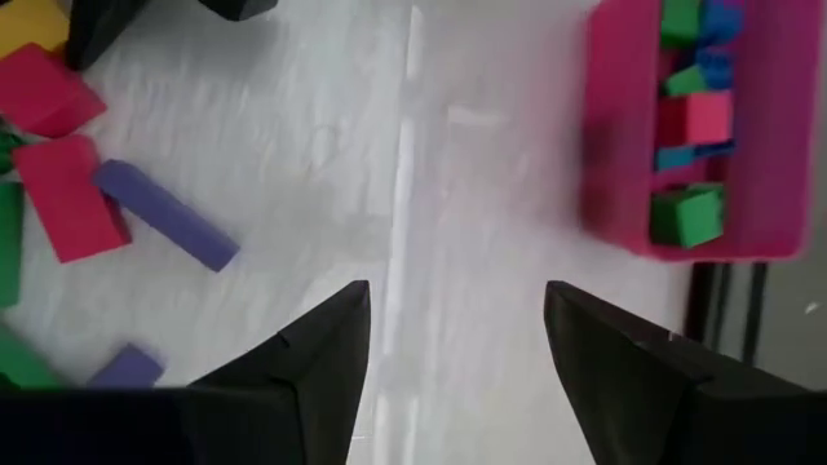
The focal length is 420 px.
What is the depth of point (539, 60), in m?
0.288
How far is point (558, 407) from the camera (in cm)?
31.2
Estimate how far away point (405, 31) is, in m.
0.263
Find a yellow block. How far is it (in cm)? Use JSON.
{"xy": [47, 25], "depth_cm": 20.3}
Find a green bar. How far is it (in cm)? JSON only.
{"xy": [23, 368], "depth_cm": 21.0}
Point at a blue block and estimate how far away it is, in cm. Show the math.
Location: (122, 180)
Opposite edges: (101, 165), (229, 261)
Apparent size = √((229 − 101)² + (261 − 165)²) = 160 px
Physical size ≈ 7.7 cm
Distance from the camera = focal length × physical size ÷ apparent size = 420 × 7.7 ÷ 160 = 20.2 cm
